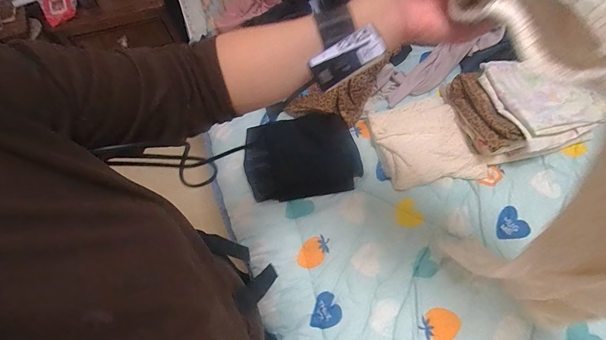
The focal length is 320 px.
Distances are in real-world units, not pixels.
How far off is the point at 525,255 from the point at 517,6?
51.3 centimetres

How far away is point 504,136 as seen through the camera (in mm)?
795

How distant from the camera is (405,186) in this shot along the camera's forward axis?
89.7 cm

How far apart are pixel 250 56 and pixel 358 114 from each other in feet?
2.26

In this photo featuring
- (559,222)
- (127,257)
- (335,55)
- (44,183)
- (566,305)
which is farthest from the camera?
(566,305)

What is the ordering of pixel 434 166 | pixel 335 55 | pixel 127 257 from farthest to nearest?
1. pixel 434 166
2. pixel 335 55
3. pixel 127 257

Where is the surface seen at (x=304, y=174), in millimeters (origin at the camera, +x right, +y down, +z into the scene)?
(4, 12, 913)

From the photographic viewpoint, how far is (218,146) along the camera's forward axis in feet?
3.25

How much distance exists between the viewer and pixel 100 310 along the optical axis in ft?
0.63

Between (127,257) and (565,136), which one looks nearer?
(127,257)

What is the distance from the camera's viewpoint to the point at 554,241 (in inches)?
21.72

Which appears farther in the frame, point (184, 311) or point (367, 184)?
point (367, 184)

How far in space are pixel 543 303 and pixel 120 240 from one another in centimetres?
79.1

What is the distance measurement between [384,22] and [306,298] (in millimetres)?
689

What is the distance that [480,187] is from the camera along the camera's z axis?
2.933ft

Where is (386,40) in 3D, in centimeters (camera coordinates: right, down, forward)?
(8.0, -12.3, 29.7)

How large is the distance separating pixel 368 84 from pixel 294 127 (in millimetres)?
253

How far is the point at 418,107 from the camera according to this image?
3.145ft

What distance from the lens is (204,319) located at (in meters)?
0.25

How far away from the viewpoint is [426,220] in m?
0.87

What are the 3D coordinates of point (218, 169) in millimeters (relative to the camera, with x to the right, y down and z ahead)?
(-262, -3, 991)

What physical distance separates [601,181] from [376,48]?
465mm

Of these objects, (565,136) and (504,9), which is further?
(565,136)
